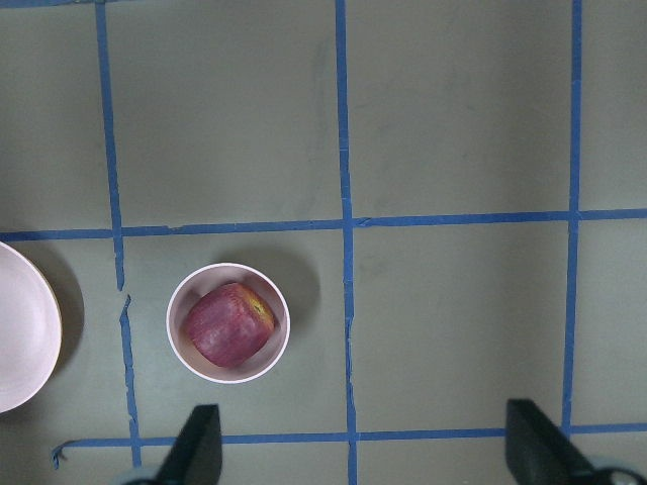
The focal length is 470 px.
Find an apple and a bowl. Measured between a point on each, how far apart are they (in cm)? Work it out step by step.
Apple: pixel (229, 322), depth: about 45.7 cm
Bowl: pixel (216, 275), depth: about 48.6 cm
Difference across the image: about 4.8 cm
Depth difference = 48.6 - 45.7 = 2.9 cm
Straight-line distance = sqrt(difference across the image^2 + depth difference^2) = sqrt(4.8^2 + 2.9^2) = 5.6 cm
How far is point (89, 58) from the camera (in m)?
0.482
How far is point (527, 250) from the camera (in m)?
0.495
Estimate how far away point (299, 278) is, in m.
0.506
